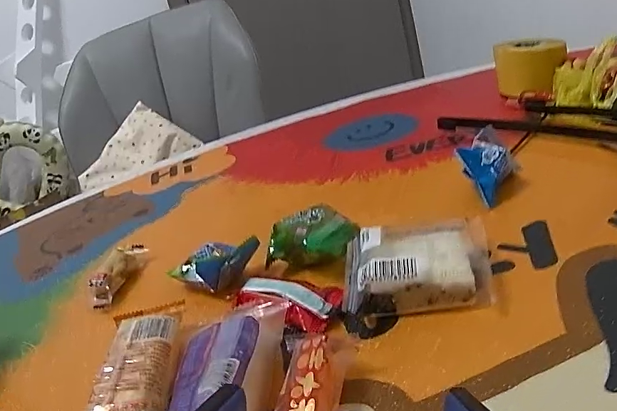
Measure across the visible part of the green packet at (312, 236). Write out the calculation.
True size ≈ 5.7 cm
Opposite edges: (268, 246), (359, 227)
Size in pixels = √((359 − 268)² + (246 − 227)²) = 93 px
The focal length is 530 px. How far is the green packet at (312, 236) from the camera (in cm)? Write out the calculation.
Depth = focal length × true size ÷ size in pixels = 530 × 5.7 ÷ 93 = 32.5 cm
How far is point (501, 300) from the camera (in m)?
0.271
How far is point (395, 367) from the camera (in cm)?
24.9
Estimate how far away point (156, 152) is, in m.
1.050
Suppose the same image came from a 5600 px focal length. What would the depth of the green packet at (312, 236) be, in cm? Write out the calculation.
Depth = focal length × true size ÷ size in pixels = 5600 × 5.7 ÷ 93 = 343.2 cm
